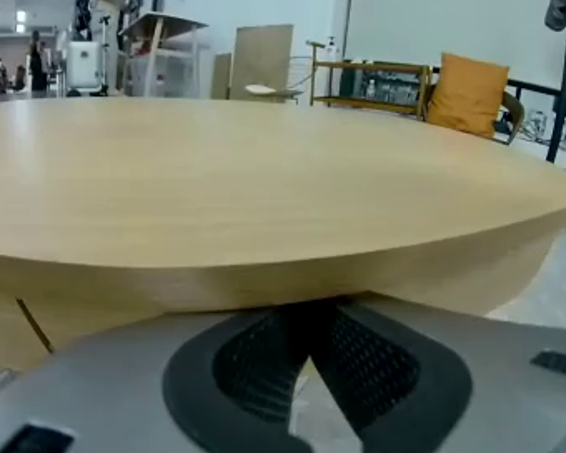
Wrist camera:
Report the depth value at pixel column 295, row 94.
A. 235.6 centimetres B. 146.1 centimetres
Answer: B
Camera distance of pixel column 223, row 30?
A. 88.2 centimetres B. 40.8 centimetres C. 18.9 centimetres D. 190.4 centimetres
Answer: D
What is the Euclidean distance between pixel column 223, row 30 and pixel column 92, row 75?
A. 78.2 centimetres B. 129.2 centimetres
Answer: B
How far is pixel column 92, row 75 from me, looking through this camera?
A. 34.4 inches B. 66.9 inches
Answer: B
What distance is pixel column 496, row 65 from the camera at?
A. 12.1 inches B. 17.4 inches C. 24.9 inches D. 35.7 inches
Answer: D
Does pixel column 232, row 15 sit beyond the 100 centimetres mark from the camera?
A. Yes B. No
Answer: A
